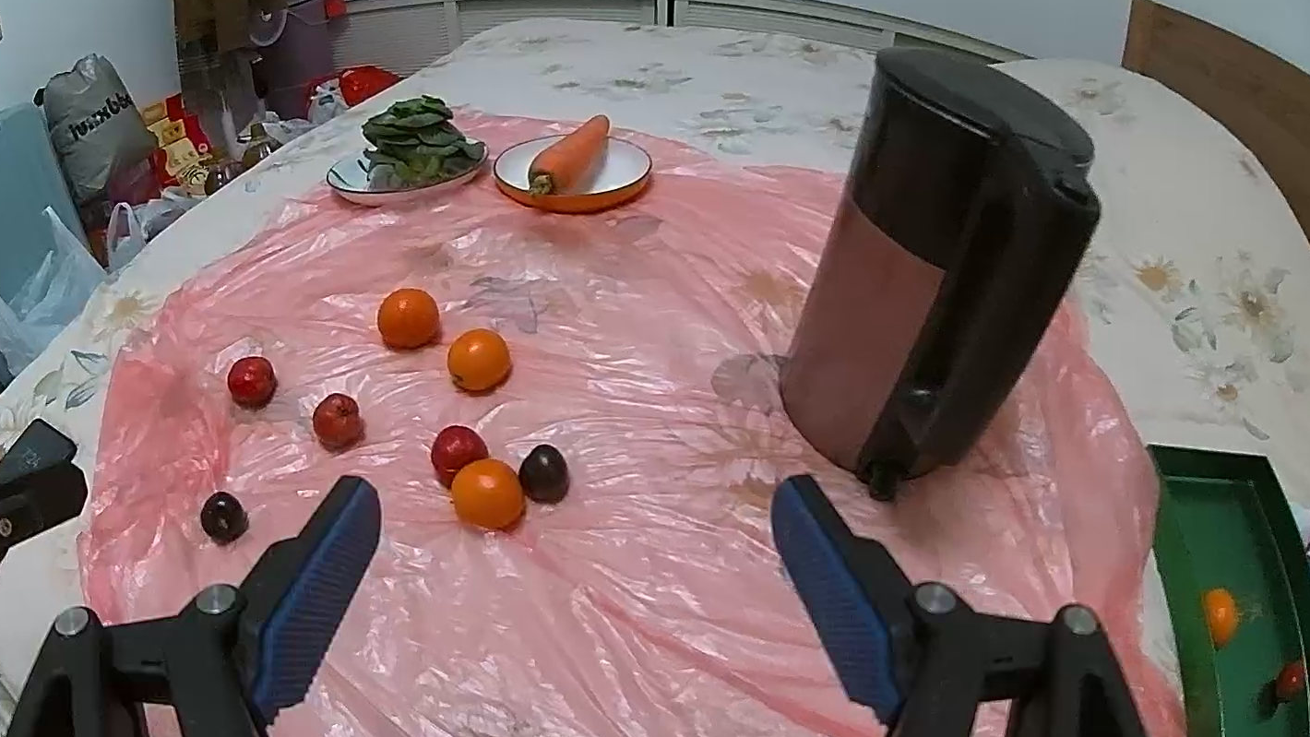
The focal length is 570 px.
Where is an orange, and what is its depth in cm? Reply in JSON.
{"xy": [486, 488], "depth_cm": 28.0}
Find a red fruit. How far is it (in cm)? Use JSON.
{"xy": [460, 446], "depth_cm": 30.4}
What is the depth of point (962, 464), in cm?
30.8
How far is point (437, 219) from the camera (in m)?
0.531
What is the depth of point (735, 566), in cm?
25.4
